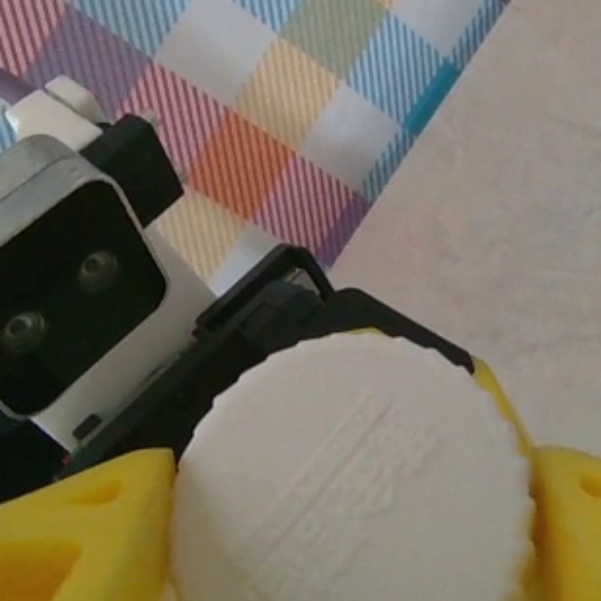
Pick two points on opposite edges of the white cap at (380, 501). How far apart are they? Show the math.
Physical span ~ 3.9 cm
Edge pixels: (176, 501), (530, 501)
Span in the image = 530 - 176 = 354 px
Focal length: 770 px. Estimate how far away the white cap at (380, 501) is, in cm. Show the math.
Distance from the camera = focal length * physical span / span in the image = 770 * 3.9 / 354 = 8.5 cm
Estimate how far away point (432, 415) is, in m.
0.087
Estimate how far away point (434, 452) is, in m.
0.084
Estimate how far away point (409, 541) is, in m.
0.079
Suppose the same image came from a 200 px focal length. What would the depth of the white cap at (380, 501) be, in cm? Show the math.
Distance from the camera = focal length * physical span / span in the image = 200 * 3.9 / 354 = 2.2 cm
